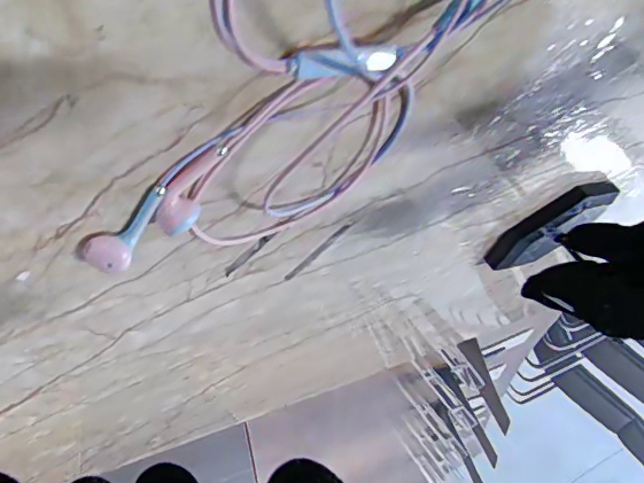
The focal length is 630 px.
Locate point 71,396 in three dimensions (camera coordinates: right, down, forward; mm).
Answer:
(-134, 85, 317)

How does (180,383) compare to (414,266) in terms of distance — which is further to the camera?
(414,266)

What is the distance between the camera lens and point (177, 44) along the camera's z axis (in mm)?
161

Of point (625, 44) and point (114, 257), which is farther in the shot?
point (625, 44)

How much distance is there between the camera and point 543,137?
36.7 cm

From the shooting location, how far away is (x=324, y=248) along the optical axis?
33.2cm

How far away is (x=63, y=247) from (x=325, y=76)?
10.4 cm

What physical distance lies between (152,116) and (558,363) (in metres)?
1.14

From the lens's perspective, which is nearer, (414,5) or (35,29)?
(35,29)

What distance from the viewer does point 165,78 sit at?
168mm

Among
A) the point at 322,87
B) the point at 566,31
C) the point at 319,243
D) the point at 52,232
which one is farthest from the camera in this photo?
the point at 319,243

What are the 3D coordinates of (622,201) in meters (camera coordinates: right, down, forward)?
(0.234, -0.031, 0.589)

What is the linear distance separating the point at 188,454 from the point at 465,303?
0.30m

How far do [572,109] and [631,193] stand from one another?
25.7 cm

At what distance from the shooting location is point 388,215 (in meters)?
0.34

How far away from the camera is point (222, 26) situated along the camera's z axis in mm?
166

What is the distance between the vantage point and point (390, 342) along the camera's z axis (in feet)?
2.03

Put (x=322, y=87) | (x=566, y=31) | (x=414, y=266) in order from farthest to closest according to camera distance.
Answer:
(x=414, y=266) → (x=566, y=31) → (x=322, y=87)

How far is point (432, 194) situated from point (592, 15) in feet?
0.34

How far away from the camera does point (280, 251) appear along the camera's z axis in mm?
305

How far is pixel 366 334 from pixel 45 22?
43.8 centimetres

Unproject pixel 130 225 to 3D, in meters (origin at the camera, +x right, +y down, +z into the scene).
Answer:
(-0.067, -0.006, 0.214)

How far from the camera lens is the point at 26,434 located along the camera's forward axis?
0.33 m
